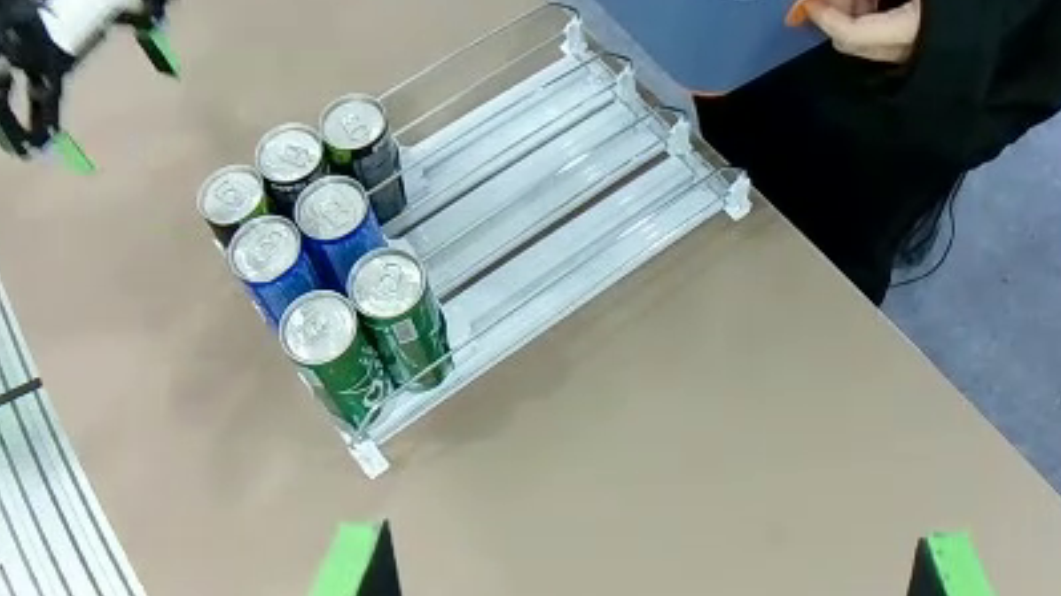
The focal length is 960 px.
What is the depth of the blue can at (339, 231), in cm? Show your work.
True span ≈ 4.9 cm
Opposite edges: (307, 245), (373, 217)
Span in the image = sqrt((373 - 307)^2 + (245 - 217)^2) = 72 px
Depth = focal length * true span / span in the image = 960 * 4.9 / 72 = 65.3 cm
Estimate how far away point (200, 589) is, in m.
0.639
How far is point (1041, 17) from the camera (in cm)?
52.8
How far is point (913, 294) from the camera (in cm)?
177.0
